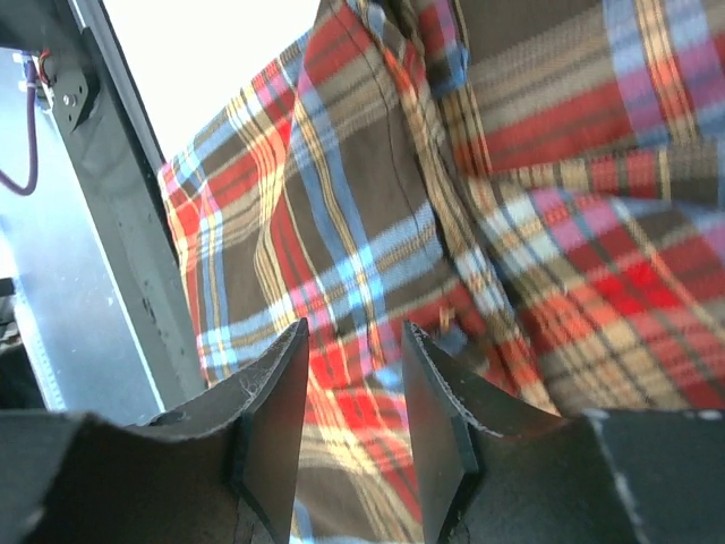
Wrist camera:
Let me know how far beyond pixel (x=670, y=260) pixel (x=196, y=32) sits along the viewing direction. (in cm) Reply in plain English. Seen from the camera, pixel (x=196, y=32) lies further off than pixel (x=670, y=260) by about 15.4cm.
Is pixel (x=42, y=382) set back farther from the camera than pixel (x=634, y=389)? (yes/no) yes
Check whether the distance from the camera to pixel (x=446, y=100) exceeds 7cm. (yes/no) yes
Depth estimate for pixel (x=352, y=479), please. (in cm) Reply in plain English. Seen from the camera, pixel (x=352, y=479) lies at a depth of 20.5cm.
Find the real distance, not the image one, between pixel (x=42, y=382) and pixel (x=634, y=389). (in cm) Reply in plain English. A straight line from pixel (x=42, y=382) to pixel (x=634, y=389) would be 83.5cm long.
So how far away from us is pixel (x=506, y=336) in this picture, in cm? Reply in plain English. Pixel (x=506, y=336) lies at roughly 14.2cm from the camera.
